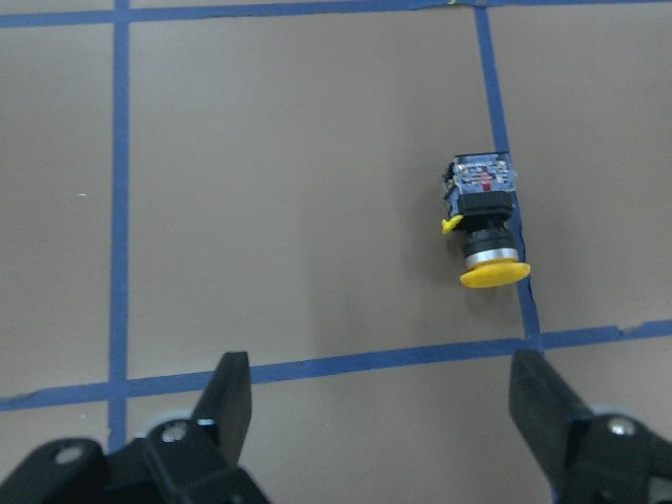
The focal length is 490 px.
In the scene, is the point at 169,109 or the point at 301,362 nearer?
the point at 301,362

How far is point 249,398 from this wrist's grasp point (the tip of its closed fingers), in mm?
43

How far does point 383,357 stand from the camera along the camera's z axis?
0.938 ft

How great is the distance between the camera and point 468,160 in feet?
0.941

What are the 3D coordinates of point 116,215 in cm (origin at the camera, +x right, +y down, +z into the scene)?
(-13.5, -2.0, 29.1)

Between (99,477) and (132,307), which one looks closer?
(99,477)

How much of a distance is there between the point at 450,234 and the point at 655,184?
0.146 m

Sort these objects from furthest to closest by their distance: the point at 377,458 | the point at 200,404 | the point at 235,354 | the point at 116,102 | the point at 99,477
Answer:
the point at 116,102 → the point at 377,458 → the point at 235,354 → the point at 200,404 → the point at 99,477

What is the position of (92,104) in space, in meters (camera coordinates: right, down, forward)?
(-0.157, -0.091, 0.305)

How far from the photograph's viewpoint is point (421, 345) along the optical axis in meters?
0.289

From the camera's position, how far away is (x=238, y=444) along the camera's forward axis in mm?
128

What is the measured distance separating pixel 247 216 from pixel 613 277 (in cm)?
23.2

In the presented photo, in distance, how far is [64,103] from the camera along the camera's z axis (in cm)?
30.4

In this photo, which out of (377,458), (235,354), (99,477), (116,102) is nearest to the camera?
(99,477)

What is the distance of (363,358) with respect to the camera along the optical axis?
0.285 metres

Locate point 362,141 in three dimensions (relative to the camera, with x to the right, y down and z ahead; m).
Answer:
(0.012, -0.070, 0.315)

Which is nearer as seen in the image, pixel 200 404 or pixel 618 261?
pixel 200 404

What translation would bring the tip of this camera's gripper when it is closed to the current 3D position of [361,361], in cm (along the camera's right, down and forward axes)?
(-0.2, 2.6, 12.5)

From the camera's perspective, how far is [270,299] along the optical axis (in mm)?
288

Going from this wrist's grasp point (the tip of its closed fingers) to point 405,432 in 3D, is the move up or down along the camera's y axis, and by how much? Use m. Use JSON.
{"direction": "down", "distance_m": 0.064}

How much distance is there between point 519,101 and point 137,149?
0.250 meters

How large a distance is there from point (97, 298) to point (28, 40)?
0.576 ft

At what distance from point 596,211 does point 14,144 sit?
1.201ft

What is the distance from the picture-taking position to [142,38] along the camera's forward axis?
31.8 cm

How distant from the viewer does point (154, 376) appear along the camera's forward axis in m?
0.273

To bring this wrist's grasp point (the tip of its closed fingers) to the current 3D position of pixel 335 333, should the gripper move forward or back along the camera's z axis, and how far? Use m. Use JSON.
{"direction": "forward", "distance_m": 0.127}

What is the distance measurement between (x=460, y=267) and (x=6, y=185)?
276mm
